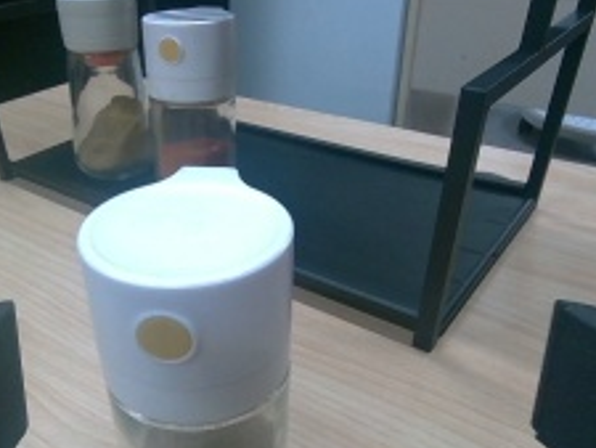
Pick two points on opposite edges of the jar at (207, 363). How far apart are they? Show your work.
Physical span ≈ 5.2 cm
Opposite edges: (101, 363), (290, 363)
Span in the image = 290 - 101 = 189 px
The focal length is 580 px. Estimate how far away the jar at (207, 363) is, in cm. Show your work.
Distance = focal length · physical span / span in the image = 580 · 5.2 / 189 = 16.0 cm
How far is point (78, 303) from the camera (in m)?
0.355
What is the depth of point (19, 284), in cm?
37.7
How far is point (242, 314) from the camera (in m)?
0.140
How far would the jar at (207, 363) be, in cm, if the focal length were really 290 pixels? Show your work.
Distance = focal length · physical span / span in the image = 290 · 5.2 / 189 = 8.0 cm
